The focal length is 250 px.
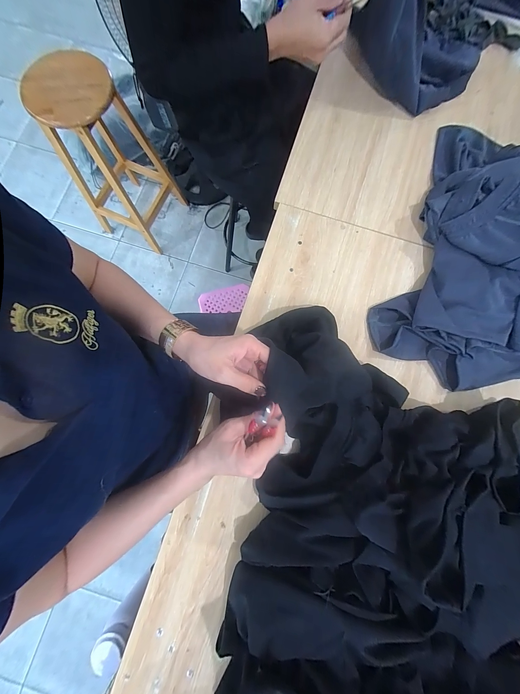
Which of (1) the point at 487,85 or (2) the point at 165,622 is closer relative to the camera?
(2) the point at 165,622

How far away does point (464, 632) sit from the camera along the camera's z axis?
13.01 inches

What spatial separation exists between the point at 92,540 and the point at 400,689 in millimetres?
450

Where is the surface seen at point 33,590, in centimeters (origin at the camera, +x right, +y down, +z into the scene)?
(-22.8, 24.6, 25.5)

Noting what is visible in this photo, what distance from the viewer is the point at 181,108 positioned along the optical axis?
0.599 meters

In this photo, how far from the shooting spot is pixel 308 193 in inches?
22.70

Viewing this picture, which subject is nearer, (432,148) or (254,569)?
(254,569)

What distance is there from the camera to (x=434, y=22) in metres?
0.635

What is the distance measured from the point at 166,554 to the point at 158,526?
0.909m

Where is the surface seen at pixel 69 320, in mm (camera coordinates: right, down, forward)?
(-167, -23, 221)

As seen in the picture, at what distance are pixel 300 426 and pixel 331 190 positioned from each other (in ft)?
1.716

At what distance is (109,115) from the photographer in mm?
1075

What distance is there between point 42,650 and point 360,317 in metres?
1.772

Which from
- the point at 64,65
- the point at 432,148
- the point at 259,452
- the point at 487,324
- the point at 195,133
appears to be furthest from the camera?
the point at 64,65

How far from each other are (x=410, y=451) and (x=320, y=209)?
1.675 ft

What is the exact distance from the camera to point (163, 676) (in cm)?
41.5

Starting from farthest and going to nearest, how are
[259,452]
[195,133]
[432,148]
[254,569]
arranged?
[195,133] > [432,148] > [254,569] > [259,452]

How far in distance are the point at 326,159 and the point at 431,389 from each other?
1.845ft

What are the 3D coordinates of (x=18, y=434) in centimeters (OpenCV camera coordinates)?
(-18.9, 6.8, 19.8)

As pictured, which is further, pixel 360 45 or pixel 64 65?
pixel 64 65

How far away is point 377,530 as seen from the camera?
34.7cm

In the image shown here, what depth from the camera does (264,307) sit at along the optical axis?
531 millimetres

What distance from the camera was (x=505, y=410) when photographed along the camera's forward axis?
0.431m
